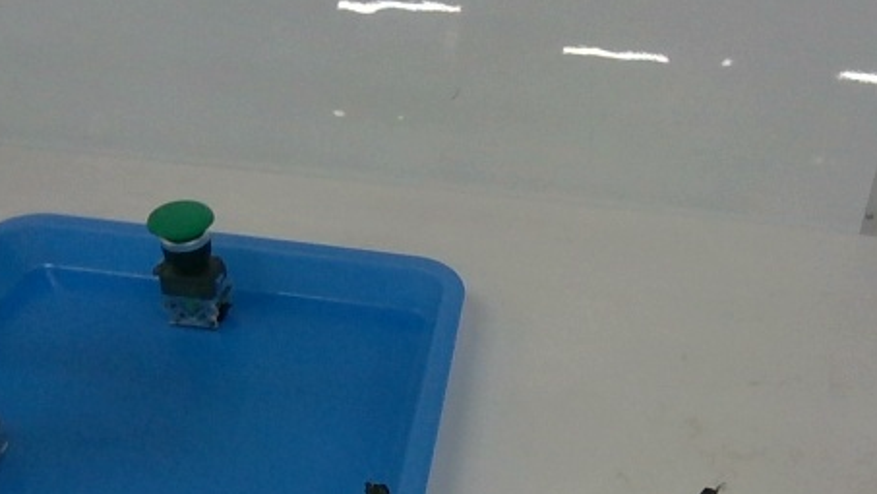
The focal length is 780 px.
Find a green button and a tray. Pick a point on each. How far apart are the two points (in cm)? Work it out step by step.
Green button: at (177, 221), depth ≈ 45.7 cm
Tray: at (190, 463), depth ≈ 41.7 cm
Difference across the image ≈ 13.9 cm
Depth difference = 45.7 - 41.7 = 4.0 cm
Straight-line distance = √(difference across the image² + depth difference²) = √(13.9² + 4.0²) = 14.5 cm
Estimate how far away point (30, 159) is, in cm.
66.5
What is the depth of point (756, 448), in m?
0.460
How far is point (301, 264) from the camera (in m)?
0.520
